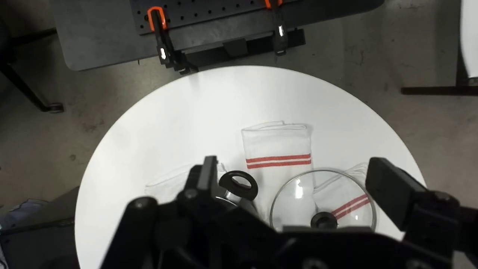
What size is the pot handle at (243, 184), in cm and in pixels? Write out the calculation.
Actual span ≈ 8.1 cm
Opposite edges: (223, 175), (258, 192)
Apparent span = √((258 − 223)² + (192 − 175)²) = 39 px
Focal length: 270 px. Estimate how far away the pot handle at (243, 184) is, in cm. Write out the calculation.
Distance = focal length × actual span ÷ apparent span = 270 × 8.1 ÷ 39 = 56.1 cm
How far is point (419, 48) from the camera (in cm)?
129.6
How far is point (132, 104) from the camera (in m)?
1.492
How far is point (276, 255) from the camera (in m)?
0.076
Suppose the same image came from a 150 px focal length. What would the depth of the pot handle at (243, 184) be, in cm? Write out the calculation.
Distance = focal length × actual span ÷ apparent span = 150 × 8.1 ÷ 39 = 31.2 cm
